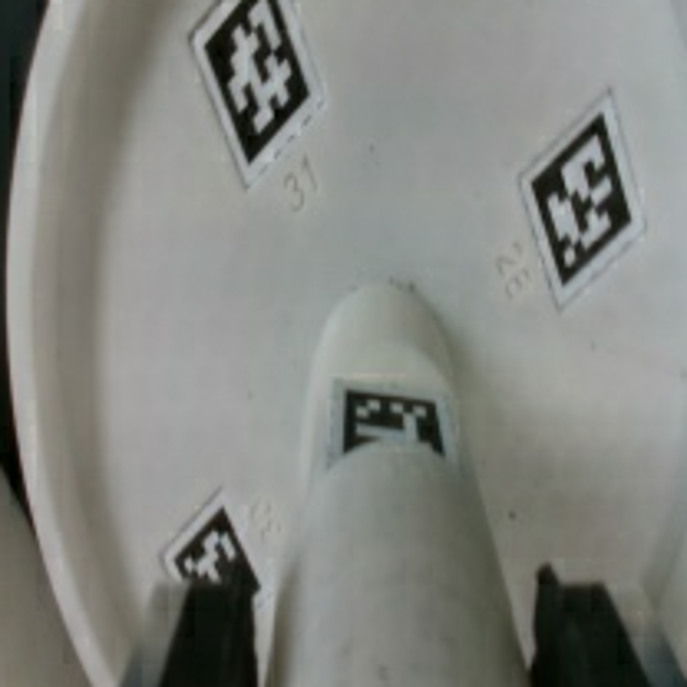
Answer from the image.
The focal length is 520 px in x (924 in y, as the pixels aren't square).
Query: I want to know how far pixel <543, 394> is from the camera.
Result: roughly 6.0 inches
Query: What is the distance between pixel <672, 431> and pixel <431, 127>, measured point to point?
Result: roughly 3.5 inches
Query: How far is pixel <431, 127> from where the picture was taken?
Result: roughly 5.5 inches
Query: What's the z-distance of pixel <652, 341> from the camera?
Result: roughly 5.8 inches
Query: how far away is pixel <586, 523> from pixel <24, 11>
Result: roughly 7.1 inches
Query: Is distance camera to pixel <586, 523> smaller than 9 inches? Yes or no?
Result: yes
